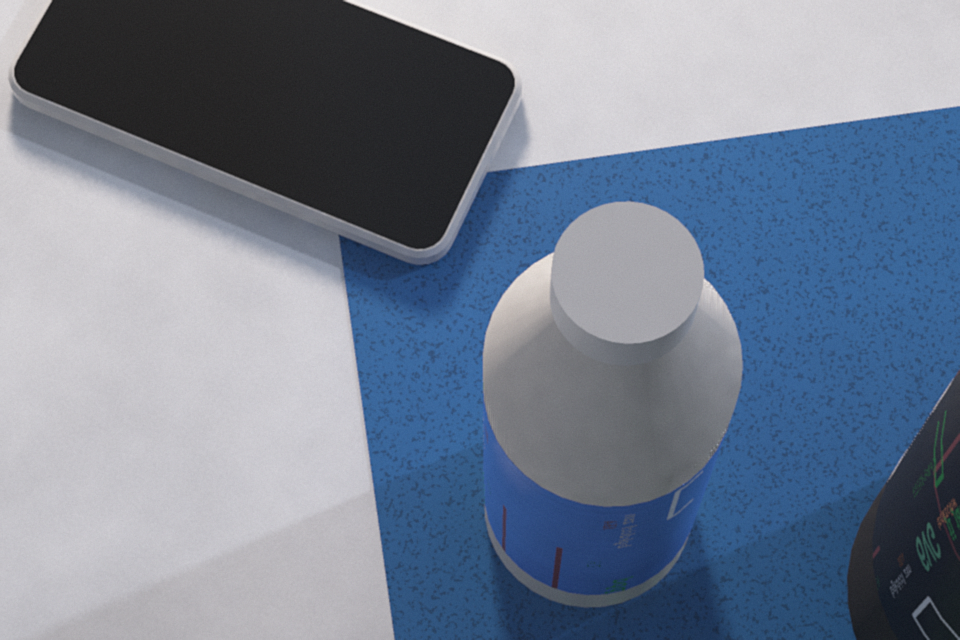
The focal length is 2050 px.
How far is the bottle seen at (605, 406) from me, looking through this camera (mm)?

424 millimetres.

How far away does the phone seen at (284, 106) sit from the point where this was shot (mm)?

598 millimetres.

nearer the camera? the surface at (613, 475) or the surface at (494, 515)

The surface at (613, 475).

How far into the scene is the surface at (781, 421), counting from the camera (mm)?

572 millimetres.

Is the surface at (304, 21) at less than 1000 millimetres from the camera? Return a boolean.

True

